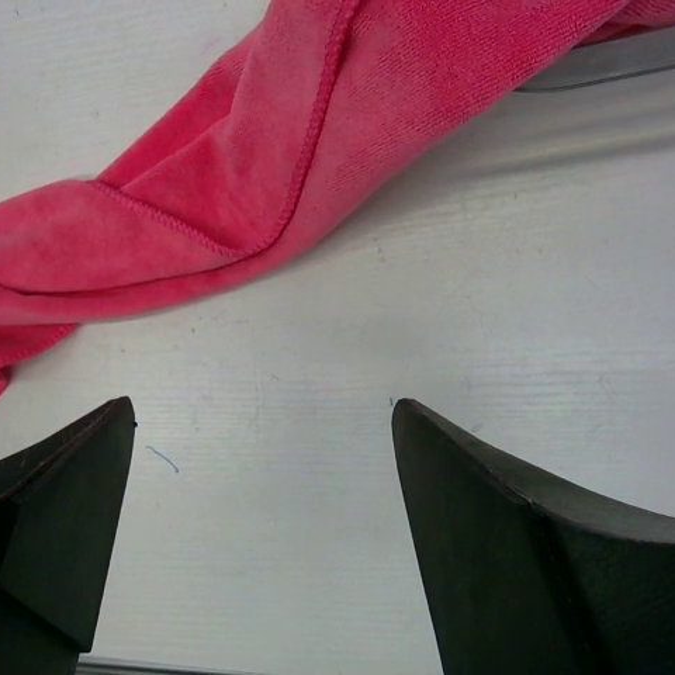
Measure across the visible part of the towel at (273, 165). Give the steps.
Physical size ~ 10.0 cm
Endpoints: (218, 61), (314, 242)
Apparent size = sqrt((314 - 218)**2 + (242 - 61)**2) = 205 px
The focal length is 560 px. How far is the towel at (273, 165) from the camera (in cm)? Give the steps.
Depth = focal length * physical size / apparent size = 560 * 10.0 / 205 = 27.3 cm
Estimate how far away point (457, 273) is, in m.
0.267
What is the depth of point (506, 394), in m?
0.269
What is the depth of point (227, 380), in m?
0.306
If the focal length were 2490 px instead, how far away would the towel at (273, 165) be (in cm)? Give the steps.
Depth = focal length * physical size / apparent size = 2490 * 10.0 / 205 = 121.5 cm
